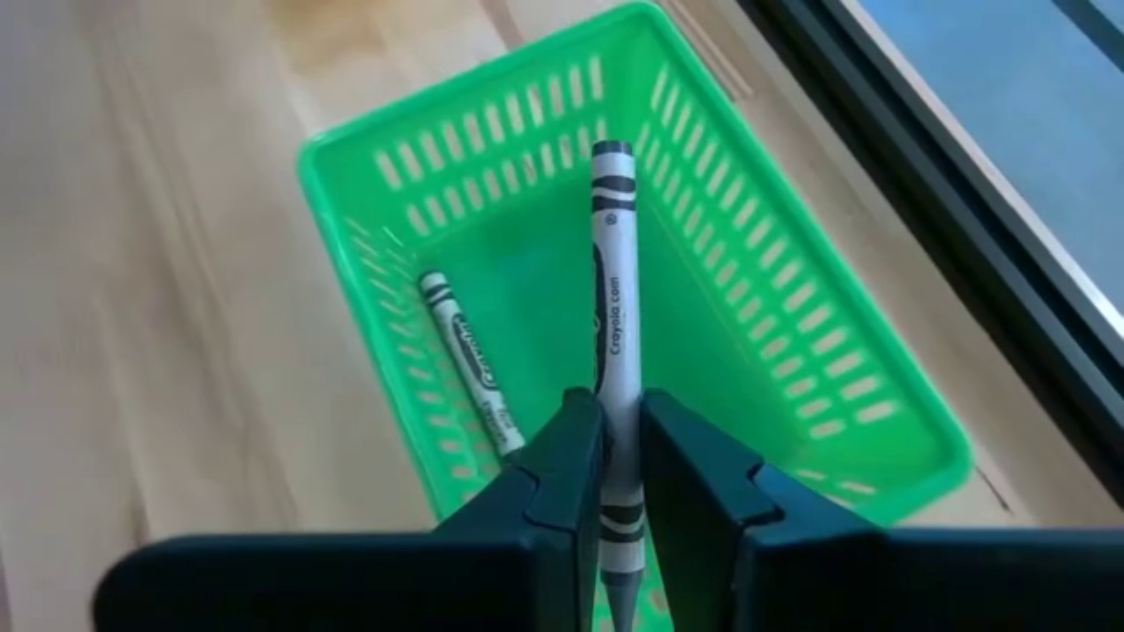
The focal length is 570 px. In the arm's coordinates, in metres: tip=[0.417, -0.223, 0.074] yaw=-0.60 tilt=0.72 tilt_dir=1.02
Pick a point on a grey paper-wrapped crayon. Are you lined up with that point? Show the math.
Grey paper-wrapped crayon: at (612, 301)
Going straight down, the gripper lands at: (614, 458)
Gap right in the picture: about -0.004 m
Gap up in the picture: about 0.018 m
Picture right, in the arm's axes = (cos(yaw), sin(yaw)) = (cos(-0.60), sin(-0.60)) = (0.825, -0.565)
Picture up, in the arm's axes = (-sin(yaw), cos(yaw)) = (0.565, 0.825)
Move = gap right * picture right + gap up * picture up = -0.004 * (0.825, -0.565) + 0.018 * (0.565, 0.825) = (0.007, 0.017) m
New position = tip + move = (0.417, -0.223) + (0.007, 0.017) = (0.424, -0.206) m
Distance to move = sqrt(0.007^2 + 0.017^2) = 0.018 m
Lined up (within 0.02 m)? 0.018 < 0.02, so yes
